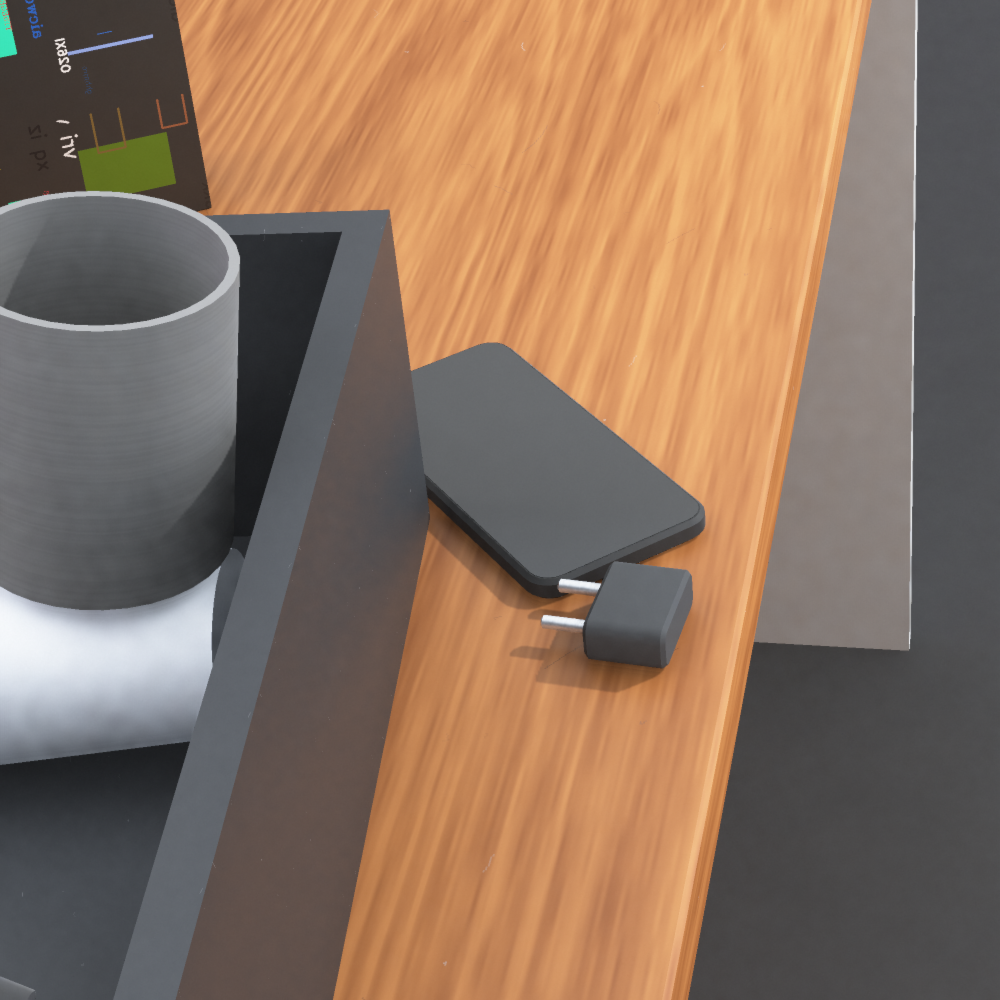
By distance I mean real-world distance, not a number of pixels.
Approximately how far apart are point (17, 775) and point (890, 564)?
995 mm

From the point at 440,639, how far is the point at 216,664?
19.9 centimetres

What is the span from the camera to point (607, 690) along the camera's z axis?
751mm

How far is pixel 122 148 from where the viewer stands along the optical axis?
1002mm

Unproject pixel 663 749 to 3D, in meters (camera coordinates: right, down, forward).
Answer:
(0.049, 0.074, 0.727)

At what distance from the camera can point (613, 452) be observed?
0.841 m

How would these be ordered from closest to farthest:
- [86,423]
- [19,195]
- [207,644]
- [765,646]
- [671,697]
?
[86,423] < [207,644] < [671,697] < [19,195] < [765,646]

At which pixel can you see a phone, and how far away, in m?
(540, 473), 0.835 m

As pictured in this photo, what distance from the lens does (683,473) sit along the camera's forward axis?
84.2 centimetres

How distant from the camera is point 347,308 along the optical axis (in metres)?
0.717

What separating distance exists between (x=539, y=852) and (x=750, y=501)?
179 millimetres

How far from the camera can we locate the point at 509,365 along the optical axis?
2.929ft

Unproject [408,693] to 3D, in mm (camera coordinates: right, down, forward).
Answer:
(-29, 60, 759)

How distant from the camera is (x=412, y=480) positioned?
799mm

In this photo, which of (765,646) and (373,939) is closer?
(373,939)

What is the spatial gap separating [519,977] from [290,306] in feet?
0.768

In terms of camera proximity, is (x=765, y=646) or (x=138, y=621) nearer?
(x=138, y=621)

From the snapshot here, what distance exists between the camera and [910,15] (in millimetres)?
1411
